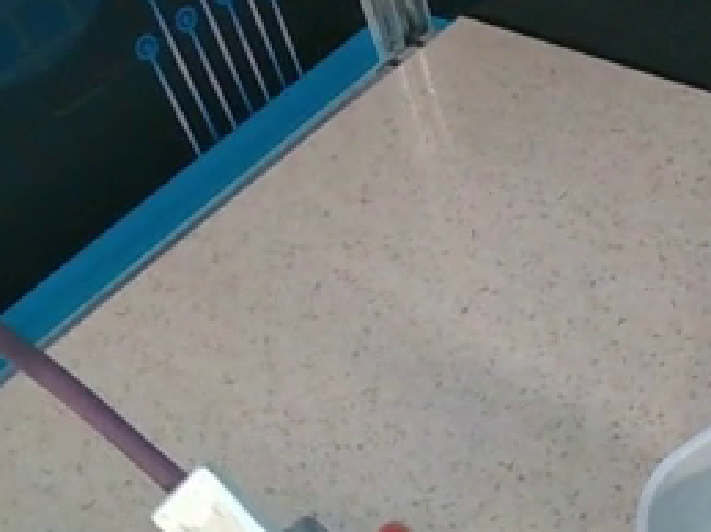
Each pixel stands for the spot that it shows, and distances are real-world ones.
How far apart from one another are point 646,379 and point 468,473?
110 mm

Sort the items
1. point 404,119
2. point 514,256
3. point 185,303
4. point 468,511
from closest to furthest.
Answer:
point 468,511 < point 514,256 < point 185,303 < point 404,119

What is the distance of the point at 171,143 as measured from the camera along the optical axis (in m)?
0.83

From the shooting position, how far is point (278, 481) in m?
0.59

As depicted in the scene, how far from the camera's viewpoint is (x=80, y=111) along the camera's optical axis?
2.528ft

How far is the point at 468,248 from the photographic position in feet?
2.24

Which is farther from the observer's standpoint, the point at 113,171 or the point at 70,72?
the point at 113,171

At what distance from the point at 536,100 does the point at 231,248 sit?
0.24m

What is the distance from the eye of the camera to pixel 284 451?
60.3 centimetres

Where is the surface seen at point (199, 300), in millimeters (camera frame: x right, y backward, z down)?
(-99, -717, 24)

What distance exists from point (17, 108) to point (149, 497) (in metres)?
0.28

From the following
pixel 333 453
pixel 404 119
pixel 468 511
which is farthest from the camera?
pixel 404 119

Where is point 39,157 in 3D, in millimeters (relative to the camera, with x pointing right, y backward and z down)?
(-207, -760, -70)

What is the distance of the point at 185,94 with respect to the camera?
824 millimetres

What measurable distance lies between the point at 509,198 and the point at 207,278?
205 millimetres

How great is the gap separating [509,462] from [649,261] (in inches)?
6.33

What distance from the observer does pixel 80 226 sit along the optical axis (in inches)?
31.51

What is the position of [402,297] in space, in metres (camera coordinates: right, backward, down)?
(0.030, -0.664, 0.020)

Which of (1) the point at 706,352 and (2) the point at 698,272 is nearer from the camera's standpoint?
(1) the point at 706,352

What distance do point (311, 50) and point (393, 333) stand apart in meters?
0.33

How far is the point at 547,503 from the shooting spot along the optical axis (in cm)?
52.9

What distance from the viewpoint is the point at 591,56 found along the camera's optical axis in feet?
2.60

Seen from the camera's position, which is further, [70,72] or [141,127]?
[141,127]
